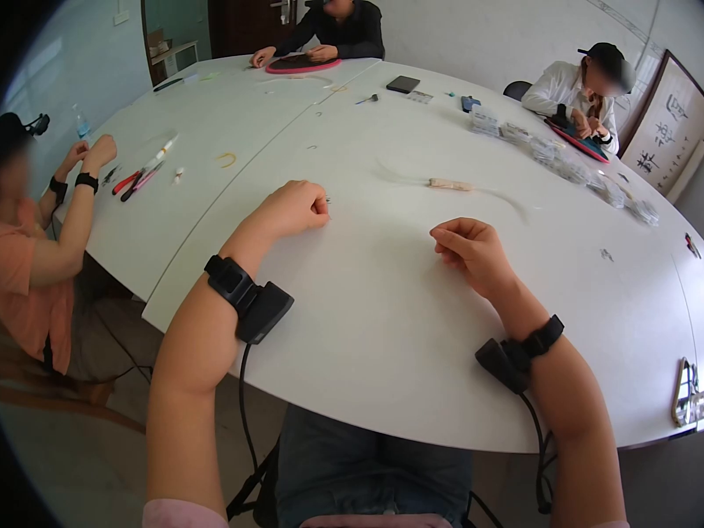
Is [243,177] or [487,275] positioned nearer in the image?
[487,275]

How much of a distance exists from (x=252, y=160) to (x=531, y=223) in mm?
531

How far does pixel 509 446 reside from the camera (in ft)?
0.774

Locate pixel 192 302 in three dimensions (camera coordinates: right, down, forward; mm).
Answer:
(-169, 39, 246)

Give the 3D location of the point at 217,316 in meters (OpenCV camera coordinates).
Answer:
(-0.140, 0.053, 0.251)

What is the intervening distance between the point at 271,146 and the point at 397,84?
515 mm

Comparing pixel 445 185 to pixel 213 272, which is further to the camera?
pixel 445 185

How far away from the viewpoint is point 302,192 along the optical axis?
313mm

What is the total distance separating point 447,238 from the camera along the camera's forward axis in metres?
0.308

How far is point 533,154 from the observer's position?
1.809 feet

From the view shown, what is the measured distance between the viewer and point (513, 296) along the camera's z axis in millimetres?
261

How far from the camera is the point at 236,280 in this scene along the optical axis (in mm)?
263

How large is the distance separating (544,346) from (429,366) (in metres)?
0.133

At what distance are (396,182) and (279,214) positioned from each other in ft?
0.728

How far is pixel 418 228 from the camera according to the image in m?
0.376

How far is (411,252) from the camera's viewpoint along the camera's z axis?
13.87 inches

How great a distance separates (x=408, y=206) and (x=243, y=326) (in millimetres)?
288

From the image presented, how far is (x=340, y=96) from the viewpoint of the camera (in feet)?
2.152

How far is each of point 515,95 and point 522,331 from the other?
150.6cm

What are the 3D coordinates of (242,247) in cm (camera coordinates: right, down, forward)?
(-11.7, -1.7, 27.1)
